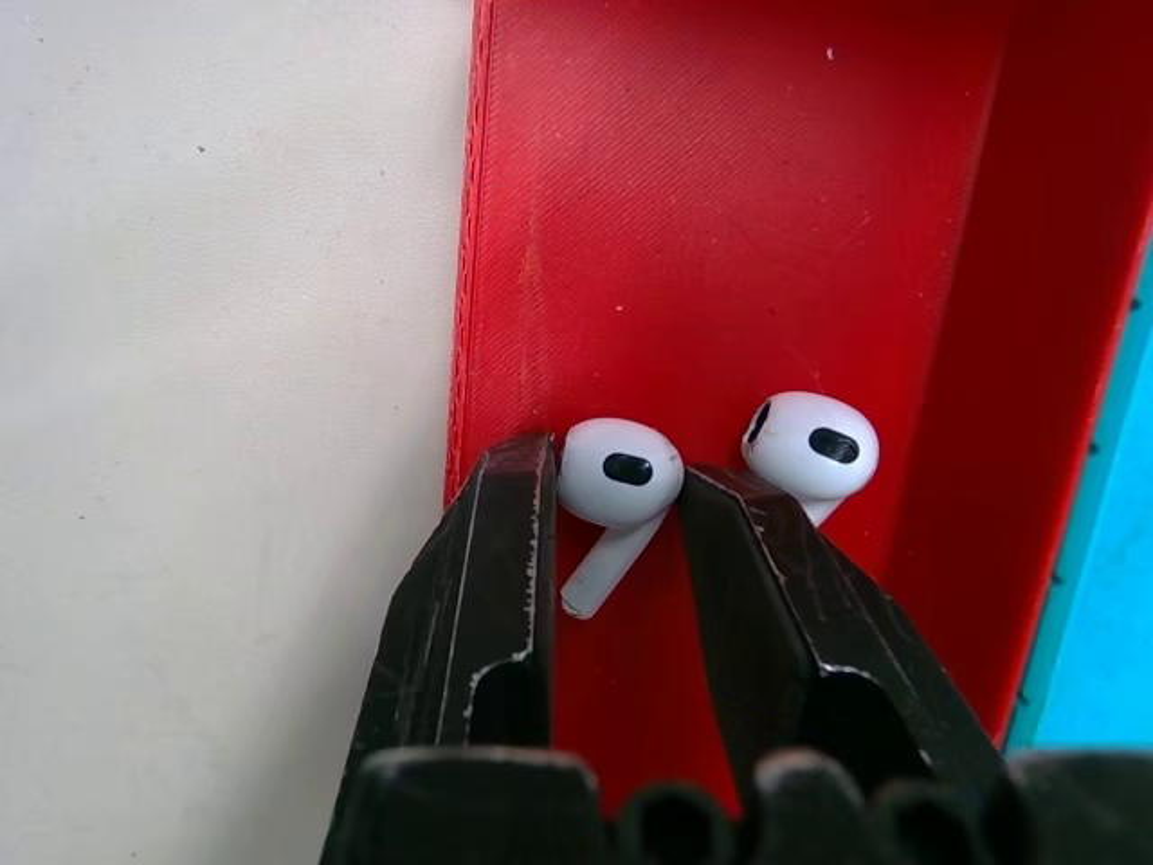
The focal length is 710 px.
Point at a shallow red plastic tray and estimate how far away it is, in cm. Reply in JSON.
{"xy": [878, 206], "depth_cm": 10.1}
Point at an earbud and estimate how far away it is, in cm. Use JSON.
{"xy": [622, 473], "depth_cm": 9.1}
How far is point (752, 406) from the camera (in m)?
0.11
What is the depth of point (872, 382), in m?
0.11
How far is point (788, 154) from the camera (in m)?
0.10
